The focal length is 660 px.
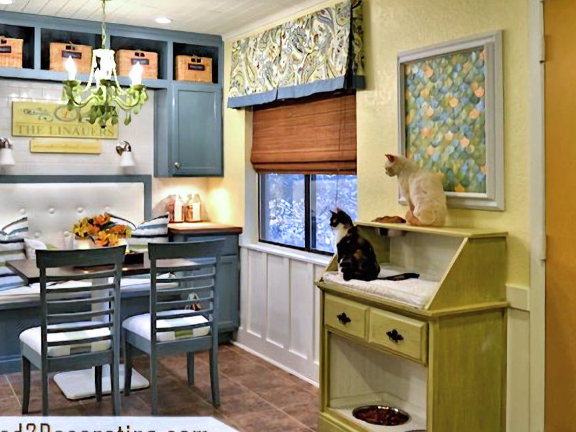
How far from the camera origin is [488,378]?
2.93 metres

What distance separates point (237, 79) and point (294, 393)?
2.39m

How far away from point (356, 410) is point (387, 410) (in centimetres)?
16

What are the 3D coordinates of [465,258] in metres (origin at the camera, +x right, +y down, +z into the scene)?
(0.77, 0.18, 2.86)

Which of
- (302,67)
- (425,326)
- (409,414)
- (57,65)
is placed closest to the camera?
(425,326)

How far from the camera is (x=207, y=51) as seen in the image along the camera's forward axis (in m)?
5.69

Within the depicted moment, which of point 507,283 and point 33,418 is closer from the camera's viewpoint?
point 507,283

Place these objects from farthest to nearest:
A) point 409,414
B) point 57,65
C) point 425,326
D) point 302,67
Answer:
point 57,65 > point 302,67 > point 409,414 > point 425,326

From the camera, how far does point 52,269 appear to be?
12.4 ft

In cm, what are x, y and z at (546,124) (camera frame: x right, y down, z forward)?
(109, -38, 277)

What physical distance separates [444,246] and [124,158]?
3.07 m

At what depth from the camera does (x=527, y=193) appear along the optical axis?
9.38 feet

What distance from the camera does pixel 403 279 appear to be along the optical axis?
10.5ft

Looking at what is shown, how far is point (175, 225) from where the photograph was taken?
5400 millimetres

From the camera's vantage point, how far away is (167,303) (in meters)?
3.81

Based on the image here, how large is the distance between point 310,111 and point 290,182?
2.17ft

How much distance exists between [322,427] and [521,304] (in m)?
1.26

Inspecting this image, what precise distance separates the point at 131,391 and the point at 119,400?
1.45 feet

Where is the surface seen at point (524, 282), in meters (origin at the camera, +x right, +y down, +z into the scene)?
(1.04, 0.29, 2.90)

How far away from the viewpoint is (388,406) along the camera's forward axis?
11.8ft

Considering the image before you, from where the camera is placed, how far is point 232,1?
14.3 ft

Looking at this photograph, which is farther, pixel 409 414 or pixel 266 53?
pixel 266 53

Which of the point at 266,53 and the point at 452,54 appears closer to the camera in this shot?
the point at 452,54
